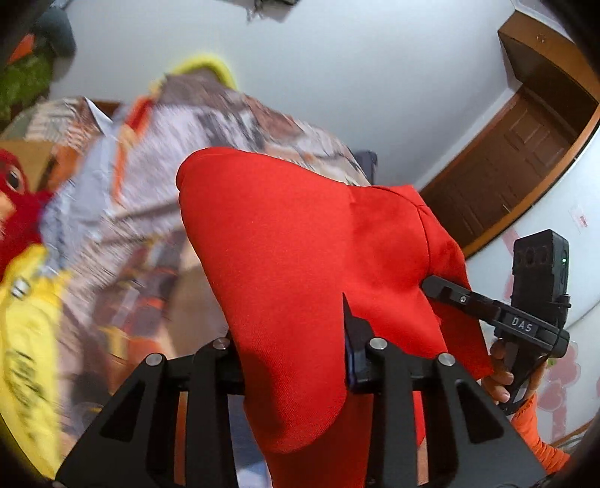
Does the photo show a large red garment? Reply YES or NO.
YES
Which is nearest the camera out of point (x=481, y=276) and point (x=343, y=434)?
Point (x=343, y=434)
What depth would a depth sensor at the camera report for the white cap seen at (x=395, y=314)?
Not found
